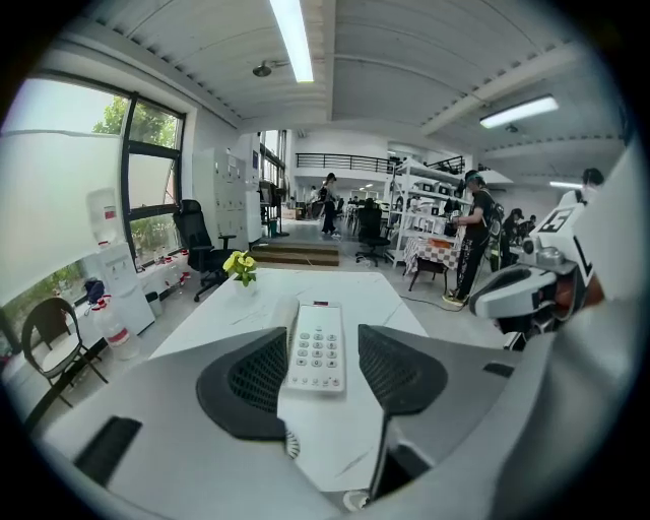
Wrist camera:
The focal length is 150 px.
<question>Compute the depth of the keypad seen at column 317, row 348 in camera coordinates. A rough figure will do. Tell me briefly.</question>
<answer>It's about 0.3 metres away.</answer>
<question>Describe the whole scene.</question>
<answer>A gripper with dark, ridged pads is positioned over a white marble-patterned table, with a white telephone between its fingers and yellow flowers further back. Behind the table is a bright, open workspace with office chairs, white shelves and several people. Large windows run along the left side, with a water dispenser and a chair near them.</answer>
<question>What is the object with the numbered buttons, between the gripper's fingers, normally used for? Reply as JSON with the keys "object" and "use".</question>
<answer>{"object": "telephone", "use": "making and receiving calls"}</answer>
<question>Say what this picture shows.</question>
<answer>A wide-angle view from a robot gripper shows a white push-button telephone on a white table in a busy, open workspace.</answer>
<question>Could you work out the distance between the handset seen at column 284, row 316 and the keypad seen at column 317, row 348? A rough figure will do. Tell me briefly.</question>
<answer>roughly 0.1 metres</answer>
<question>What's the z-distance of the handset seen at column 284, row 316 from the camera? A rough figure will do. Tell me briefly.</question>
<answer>Close to 0.3 metres.</answer>
